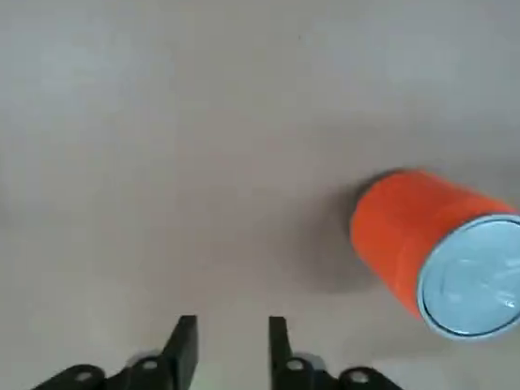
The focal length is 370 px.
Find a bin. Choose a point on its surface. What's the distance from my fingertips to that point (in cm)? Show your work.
Where the fingertips would meet: at (233, 335), depth ≈ 15.6 cm
Bin: at (430, 250), depth ≈ 40.0 cm
Ahead = object depth − fingertip depth = 40.0 − 15.6 = 24.4 cm
Right of the fingertips ≈ 20.4 cm
Down from the fingertips ≈ -1.3 cm
Distance = √(ahead² + right² + down²) = √(24.4² + 20.4² + (-1.3)²) = 31.8 cm
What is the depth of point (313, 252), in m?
0.608
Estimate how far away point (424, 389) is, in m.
0.730
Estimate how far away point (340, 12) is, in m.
0.492
